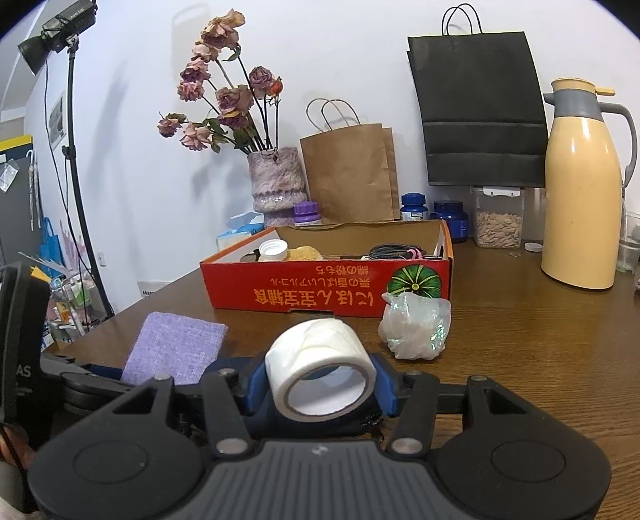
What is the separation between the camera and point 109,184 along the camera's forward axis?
107.3cm

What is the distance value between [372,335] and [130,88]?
1313mm

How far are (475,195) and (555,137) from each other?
214 millimetres

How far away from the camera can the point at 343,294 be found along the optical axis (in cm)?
33.0

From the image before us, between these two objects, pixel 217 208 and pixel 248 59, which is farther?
pixel 217 208

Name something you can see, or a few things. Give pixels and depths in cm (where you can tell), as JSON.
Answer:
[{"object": "crumpled clear plastic bag", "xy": [413, 326]}, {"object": "white paper cup", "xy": [320, 376]}, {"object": "black paper bag", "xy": [475, 108], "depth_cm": 41.8}, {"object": "brown paper bag", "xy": [347, 172], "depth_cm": 60.3}, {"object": "red cardboard box", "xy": [320, 292], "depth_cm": 33.9}, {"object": "brown tabletop", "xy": [519, 328], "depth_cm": 26.2}]

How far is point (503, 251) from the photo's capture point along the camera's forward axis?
0.488 metres

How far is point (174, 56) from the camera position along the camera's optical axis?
698 mm

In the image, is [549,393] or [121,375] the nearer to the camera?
[549,393]

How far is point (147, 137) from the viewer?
0.878m

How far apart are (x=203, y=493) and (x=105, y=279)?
1828 mm

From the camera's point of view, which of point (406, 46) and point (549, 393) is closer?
point (549, 393)

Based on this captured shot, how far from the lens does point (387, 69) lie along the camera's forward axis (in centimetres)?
53.0

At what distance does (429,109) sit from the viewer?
0.456 m

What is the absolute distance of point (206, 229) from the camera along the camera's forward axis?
929mm

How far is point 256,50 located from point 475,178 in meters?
0.663

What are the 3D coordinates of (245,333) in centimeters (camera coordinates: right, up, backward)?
(-8.9, -5.1, -33.8)

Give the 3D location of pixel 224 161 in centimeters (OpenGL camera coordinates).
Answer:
(-28.9, 38.1, -79.9)
